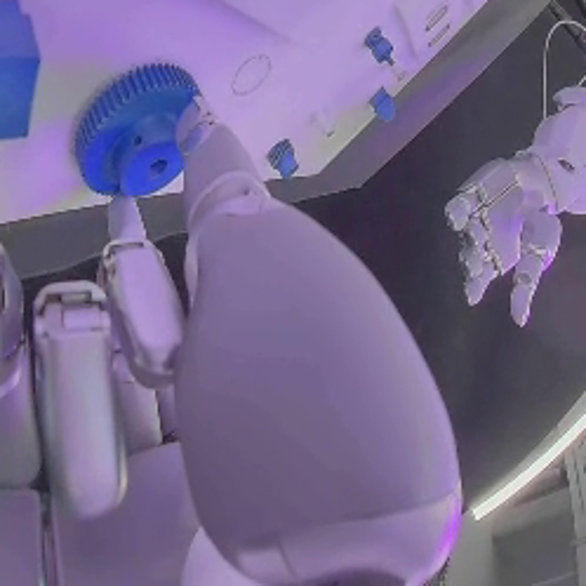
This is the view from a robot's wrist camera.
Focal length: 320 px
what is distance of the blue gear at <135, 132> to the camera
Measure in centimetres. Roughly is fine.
10

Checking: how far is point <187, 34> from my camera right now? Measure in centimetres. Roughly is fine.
10

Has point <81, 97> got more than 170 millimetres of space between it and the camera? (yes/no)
No.

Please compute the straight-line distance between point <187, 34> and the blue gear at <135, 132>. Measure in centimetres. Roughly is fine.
4

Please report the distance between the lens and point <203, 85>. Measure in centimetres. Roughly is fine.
13

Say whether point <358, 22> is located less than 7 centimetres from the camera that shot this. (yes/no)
No.

